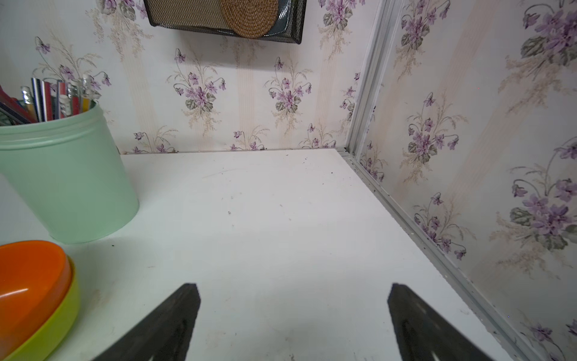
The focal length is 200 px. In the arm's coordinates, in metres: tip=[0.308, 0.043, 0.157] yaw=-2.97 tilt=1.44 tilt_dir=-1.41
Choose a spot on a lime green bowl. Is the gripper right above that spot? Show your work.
Lime green bowl: at (59, 322)
Where the gripper would land: below the picture
Error right in the picture ≈ -0.180 m
Error up in the picture ≈ 0.022 m
Picture right, in the arm's axes = (cos(yaw), sin(yaw)) = (cos(-2.97), sin(-2.97)) = (-0.985, -0.171)
Picture up, in the arm's axes = (-sin(yaw), cos(yaw)) = (0.171, -0.985)
Move = error right × picture right + error up × picture up = -0.180 × (-0.985, -0.171) + 0.022 × (0.171, -0.985) = (0.181, 0.009) m
Target = tip + move = (0.308, 0.043) + (0.181, 0.009) = (0.489, 0.052) m
Distance to move = √(0.181² + 0.009²) = 0.181 m
Lined up (within 0.02 m)? 0.181 ≥ 0.02, so no
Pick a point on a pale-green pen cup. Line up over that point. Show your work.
Pale-green pen cup: at (62, 175)
Where the gripper would land: below the picture
Error right in the picture ≈ -0.257 m
Error up in the picture ≈ 0.138 m
Picture right, in the arm's axes = (cos(yaw), sin(yaw)) = (cos(-2.97), sin(-2.97)) = (-0.985, -0.171)
Picture up, in the arm's axes = (-sin(yaw), cos(yaw)) = (0.171, -0.985)
Move = error right × picture right + error up × picture up = -0.257 × (-0.985, -0.171) + 0.138 × (0.171, -0.985) = (0.277, -0.092) m
Target = tip + move = (0.308, 0.043) + (0.277, -0.092) = (0.585, -0.049) m
Distance to move = √(0.277² + (-0.092)²) = 0.292 m
Lined up already (within 0.02 m)? 0.292 ≥ 0.02, so no
